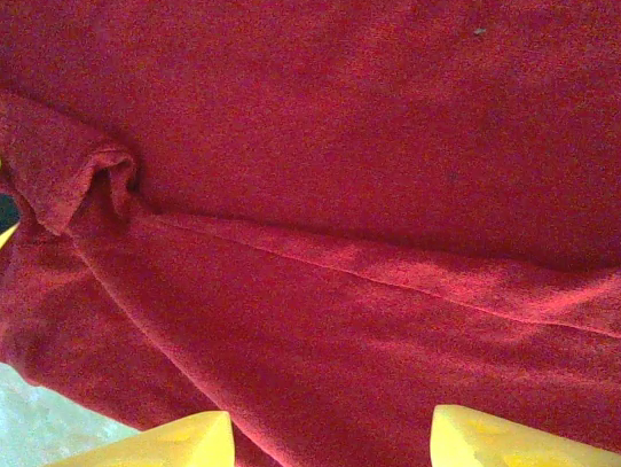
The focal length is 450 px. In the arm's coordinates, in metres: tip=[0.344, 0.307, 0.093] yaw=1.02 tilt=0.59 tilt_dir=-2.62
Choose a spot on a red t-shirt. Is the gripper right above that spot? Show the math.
Red t-shirt: at (355, 150)
Going straight down, the gripper lands at: (437, 326)
Gap right in the image: about -0.029 m
Gap up in the image: about 0.061 m
Image right, in the arm's axes = (cos(yaw), sin(yaw)) = (cos(1.02), sin(1.02)) = (0.523, 0.852)
Image up, in the arm's axes = (-sin(yaw), cos(yaw)) = (-0.852, 0.523)
Move = gap right * image right + gap up * image up = -0.029 * (0.523, 0.852) + 0.061 * (-0.852, 0.523) = (-0.067, 0.007) m
Target = tip + move = (0.344, 0.307) + (-0.067, 0.007) = (0.277, 0.314) m
Length of the move = sqrt((-0.067)^2 + 0.007^2) = 0.067 m
Lined up (within 0.02 m)? 0.067 >= 0.02, so no
